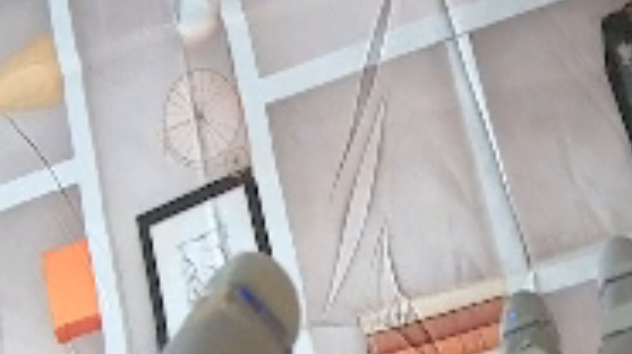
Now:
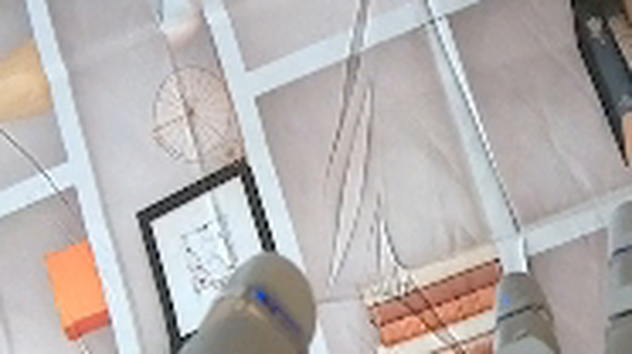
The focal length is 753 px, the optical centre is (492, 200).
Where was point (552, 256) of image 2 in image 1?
[564, 295]
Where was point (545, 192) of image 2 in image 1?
[561, 226]
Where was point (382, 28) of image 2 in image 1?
[401, 41]
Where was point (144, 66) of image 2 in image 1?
[158, 66]
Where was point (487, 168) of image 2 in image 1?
[501, 196]
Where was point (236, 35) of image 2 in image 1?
[252, 40]
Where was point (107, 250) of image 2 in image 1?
[104, 252]
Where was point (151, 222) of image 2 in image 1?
[150, 228]
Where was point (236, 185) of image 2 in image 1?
[238, 195]
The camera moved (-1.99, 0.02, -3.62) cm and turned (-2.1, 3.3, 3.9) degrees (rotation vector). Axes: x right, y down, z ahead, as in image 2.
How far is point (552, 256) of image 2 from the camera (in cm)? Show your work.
Same point in image 1: (564, 295)
Lens distortion: small, but non-square pixels can throw off triangulation
Depth by eye ≈ 51.4 cm
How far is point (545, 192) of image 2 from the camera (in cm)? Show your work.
Same point in image 1: (561, 226)
Lens distortion: small
With the camera's turn undone = (561, 226) rotated by (2.1, -3.3, -3.9) degrees = (518, 195)
Parallax in x = 518 − 545 = -27 px
Pixels from centre = 518 − 492 = 26 px
Depth = (focal length × move right − pixels from centre × move ahead) / parallax = (753 × (-1.99) − 26 × (-3.62)) / (-27) = (-1498.47 − (-94.12)) / (-27) = -1404.35 / (-27) = 52.0 cm
